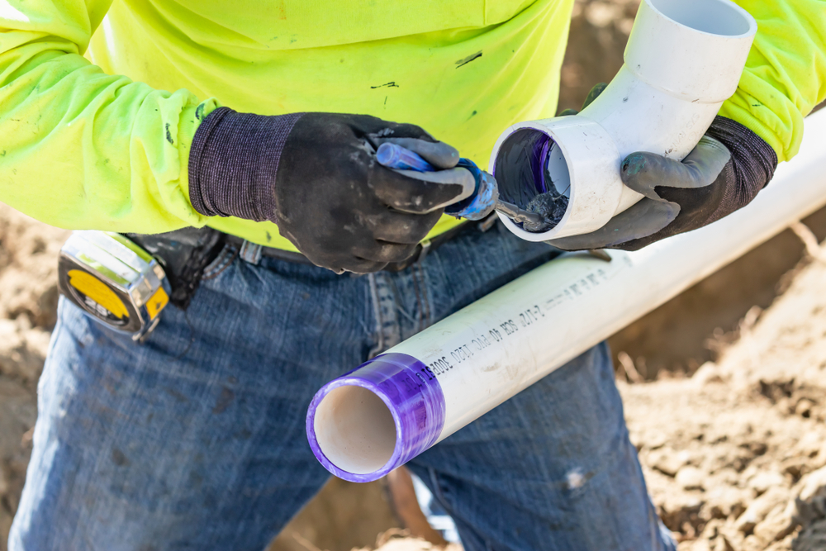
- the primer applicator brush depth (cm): 64.2
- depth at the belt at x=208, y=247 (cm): 82.1
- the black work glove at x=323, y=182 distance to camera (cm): 60.9
